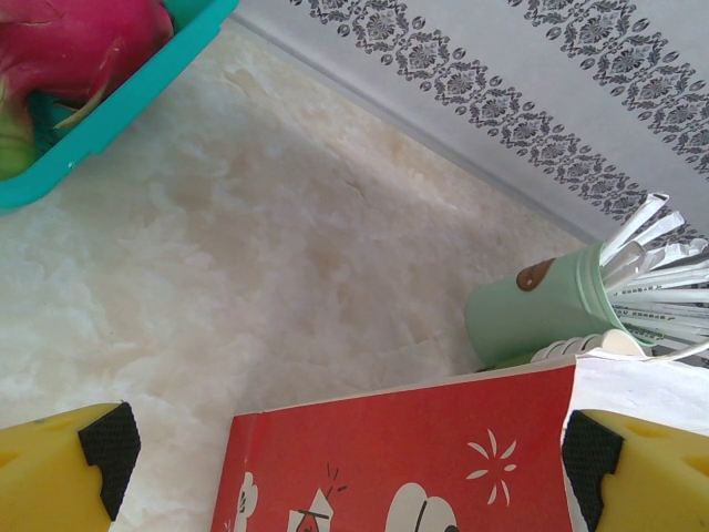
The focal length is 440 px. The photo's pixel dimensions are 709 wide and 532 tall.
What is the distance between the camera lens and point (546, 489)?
0.381 feet

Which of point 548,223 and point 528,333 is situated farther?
point 548,223

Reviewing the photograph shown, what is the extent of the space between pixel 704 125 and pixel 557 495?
619 millimetres

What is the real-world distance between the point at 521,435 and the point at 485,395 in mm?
18

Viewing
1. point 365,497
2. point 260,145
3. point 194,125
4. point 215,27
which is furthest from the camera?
point 260,145

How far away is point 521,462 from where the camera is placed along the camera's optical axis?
0.126m

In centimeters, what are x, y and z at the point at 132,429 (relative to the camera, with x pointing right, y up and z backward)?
(-4.7, -3.5, -9.5)

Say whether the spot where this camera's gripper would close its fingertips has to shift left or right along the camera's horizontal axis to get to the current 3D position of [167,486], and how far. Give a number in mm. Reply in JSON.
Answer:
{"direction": "left", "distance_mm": 120}

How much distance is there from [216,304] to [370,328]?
0.487ft

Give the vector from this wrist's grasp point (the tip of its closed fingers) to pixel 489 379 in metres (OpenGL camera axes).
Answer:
(0.047, -0.003, -0.052)

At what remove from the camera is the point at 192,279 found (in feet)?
1.119

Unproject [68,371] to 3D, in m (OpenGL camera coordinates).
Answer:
(-0.179, -0.066, -0.277)

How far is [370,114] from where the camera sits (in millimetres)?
521

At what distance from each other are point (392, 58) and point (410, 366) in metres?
0.348

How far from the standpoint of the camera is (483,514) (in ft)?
0.422

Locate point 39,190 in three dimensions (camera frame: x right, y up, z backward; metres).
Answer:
(-0.148, 0.038, -0.207)

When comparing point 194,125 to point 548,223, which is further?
point 548,223

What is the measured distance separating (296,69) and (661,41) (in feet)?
1.266

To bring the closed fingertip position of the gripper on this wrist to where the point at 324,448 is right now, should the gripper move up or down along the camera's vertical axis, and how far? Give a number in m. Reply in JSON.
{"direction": "down", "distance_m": 0.051}

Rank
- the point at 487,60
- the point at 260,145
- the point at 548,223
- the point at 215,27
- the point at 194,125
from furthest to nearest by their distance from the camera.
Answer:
the point at 548,223 > the point at 487,60 > the point at 260,145 > the point at 194,125 > the point at 215,27

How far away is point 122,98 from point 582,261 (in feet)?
1.263

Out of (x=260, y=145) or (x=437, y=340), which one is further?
(x=437, y=340)

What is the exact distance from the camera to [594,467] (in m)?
0.085

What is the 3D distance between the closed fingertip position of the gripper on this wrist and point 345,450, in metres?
0.110

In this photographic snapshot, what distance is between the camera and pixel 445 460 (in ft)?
0.486

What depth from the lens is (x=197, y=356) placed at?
32.4 centimetres

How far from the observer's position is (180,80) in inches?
15.54
